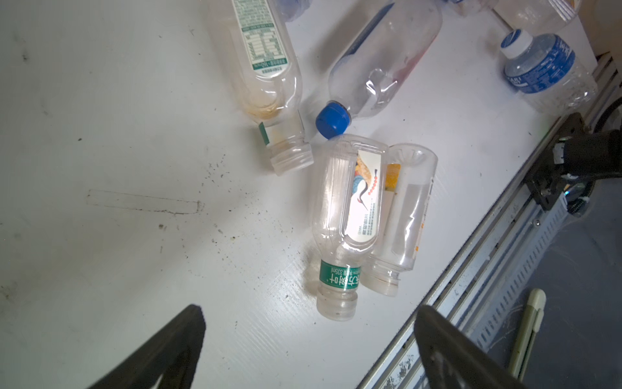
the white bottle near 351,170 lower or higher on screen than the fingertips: higher
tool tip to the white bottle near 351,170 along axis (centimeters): 11.7
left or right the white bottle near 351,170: right
